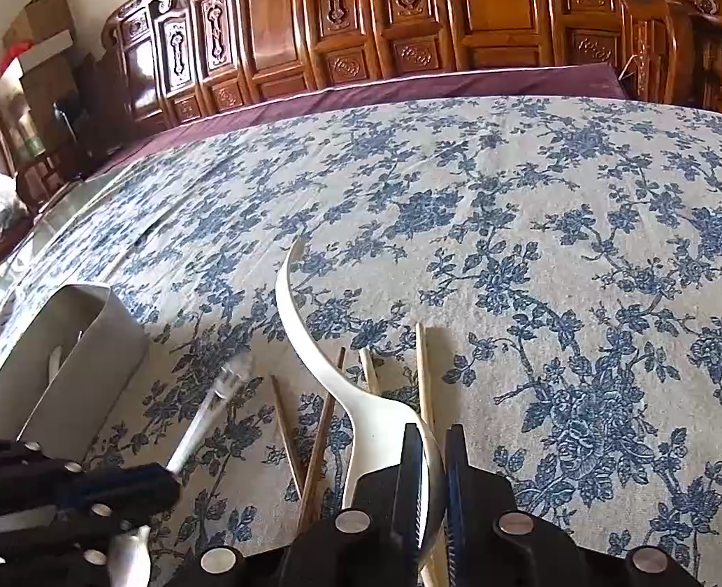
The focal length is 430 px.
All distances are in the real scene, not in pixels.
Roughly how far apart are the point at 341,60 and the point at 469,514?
1.32 metres

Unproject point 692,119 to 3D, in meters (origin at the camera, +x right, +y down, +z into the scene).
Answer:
(0.378, -0.221, 0.367)

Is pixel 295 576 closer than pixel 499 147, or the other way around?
pixel 295 576

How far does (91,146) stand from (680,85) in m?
2.04

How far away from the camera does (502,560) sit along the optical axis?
66 mm

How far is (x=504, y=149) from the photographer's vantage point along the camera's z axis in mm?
380

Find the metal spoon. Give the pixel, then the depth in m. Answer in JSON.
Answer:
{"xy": [205, 414], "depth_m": 0.241}

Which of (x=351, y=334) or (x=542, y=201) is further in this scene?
(x=542, y=201)

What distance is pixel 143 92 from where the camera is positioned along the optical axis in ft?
5.07

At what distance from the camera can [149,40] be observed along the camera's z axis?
1397 millimetres

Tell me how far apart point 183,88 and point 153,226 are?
50.39 inches

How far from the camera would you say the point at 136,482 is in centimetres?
16.0

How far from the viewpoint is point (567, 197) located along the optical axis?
0.30 m

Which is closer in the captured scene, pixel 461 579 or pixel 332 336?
pixel 461 579

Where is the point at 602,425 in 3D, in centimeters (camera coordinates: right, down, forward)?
(10.8, 5.9, 16.5)

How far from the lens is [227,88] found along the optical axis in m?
1.37

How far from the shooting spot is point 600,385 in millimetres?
181

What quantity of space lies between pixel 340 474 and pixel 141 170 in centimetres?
73.6
